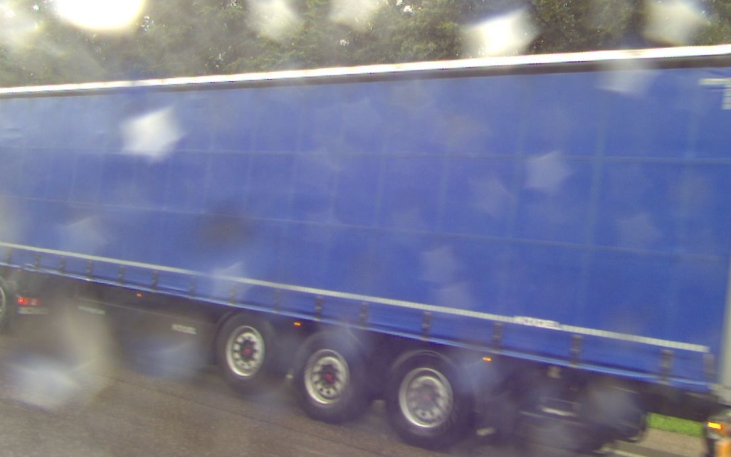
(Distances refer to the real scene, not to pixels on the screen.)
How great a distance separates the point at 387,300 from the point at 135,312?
12.4 ft

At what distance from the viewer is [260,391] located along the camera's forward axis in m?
8.88

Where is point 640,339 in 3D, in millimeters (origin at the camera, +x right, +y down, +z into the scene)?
(2406, 932, 5943)

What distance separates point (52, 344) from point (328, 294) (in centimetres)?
566

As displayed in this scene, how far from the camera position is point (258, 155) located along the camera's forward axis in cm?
892

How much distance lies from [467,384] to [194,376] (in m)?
4.08

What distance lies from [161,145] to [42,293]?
10.2ft

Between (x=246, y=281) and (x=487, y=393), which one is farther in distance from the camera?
(x=246, y=281)

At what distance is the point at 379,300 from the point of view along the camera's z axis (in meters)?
7.56

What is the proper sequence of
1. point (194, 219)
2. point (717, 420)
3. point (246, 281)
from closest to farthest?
point (717, 420), point (246, 281), point (194, 219)

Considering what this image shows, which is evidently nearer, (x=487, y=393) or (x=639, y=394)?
(x=639, y=394)

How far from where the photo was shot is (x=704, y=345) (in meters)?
5.64

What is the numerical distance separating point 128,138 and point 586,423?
24.4 feet

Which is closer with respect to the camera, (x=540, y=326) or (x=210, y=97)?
(x=540, y=326)

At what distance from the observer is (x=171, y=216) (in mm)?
9659

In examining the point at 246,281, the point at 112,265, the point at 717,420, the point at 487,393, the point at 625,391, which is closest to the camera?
the point at 717,420

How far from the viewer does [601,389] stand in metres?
6.30

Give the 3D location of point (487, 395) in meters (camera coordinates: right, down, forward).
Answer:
(1.22, 1.60, 6.82)

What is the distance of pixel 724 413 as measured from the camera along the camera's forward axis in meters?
5.83

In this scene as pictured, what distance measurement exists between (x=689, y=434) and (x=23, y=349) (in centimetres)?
924

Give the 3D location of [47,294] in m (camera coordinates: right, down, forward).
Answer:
(-4.84, 1.00, 11.04)

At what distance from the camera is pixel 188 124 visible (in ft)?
32.1

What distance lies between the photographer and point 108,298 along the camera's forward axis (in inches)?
388
